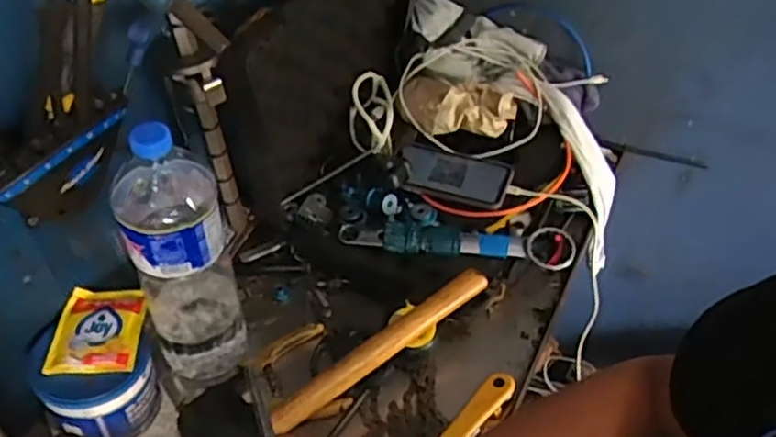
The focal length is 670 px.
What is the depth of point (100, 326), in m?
0.637
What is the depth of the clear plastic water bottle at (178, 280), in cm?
63.2
